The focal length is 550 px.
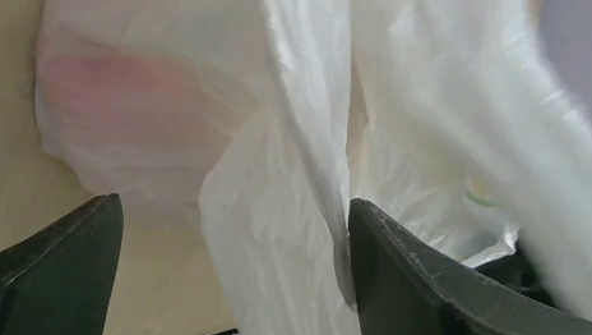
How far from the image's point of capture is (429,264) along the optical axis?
100 millimetres

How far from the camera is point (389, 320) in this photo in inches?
4.19

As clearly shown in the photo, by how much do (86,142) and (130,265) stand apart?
0.364 ft

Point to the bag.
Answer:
[287, 228]

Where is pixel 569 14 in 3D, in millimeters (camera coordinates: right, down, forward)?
(414, -231, 834)

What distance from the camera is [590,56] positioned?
0.82 metres

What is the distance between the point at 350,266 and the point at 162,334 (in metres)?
0.29

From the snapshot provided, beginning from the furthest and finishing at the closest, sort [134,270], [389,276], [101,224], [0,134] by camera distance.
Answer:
[134,270]
[0,134]
[101,224]
[389,276]

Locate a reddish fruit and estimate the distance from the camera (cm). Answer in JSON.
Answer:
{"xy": [102, 81], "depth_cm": 26.4}

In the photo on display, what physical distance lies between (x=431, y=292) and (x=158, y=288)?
0.33 metres

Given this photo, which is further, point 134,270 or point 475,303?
point 134,270

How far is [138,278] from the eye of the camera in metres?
0.37

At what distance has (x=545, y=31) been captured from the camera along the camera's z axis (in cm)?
85.8

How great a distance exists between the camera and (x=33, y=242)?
10.5 centimetres

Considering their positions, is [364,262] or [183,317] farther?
[183,317]

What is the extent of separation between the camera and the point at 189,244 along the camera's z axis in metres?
0.40

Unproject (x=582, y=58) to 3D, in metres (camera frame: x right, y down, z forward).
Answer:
(0.425, -0.163, 0.826)

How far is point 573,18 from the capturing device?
83.1 cm

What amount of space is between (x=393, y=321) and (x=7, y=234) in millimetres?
264
